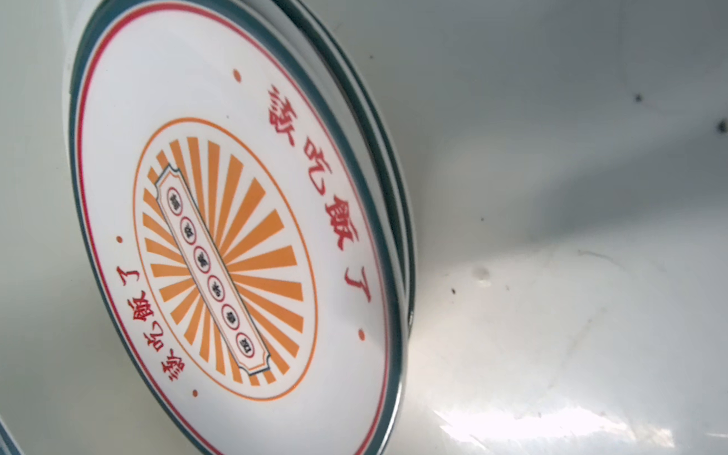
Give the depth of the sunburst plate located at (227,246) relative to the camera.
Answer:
13.9 cm
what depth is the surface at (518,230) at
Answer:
11.2 cm
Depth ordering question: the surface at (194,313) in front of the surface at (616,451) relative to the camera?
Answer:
no
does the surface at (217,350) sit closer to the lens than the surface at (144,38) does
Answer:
no
